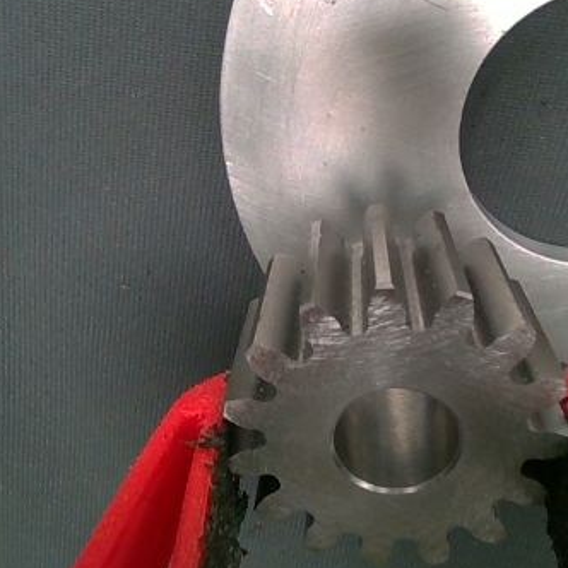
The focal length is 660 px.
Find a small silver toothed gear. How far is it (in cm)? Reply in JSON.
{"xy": [380, 387], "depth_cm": 7.5}
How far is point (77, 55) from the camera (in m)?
0.124
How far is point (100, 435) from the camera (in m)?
0.162
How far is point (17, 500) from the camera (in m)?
0.174
